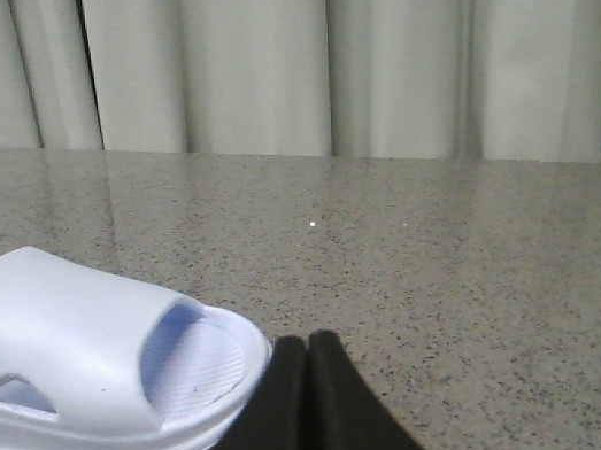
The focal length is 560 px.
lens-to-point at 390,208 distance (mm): 485
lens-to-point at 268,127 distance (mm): 651
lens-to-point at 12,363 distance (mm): 208
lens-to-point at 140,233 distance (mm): 438
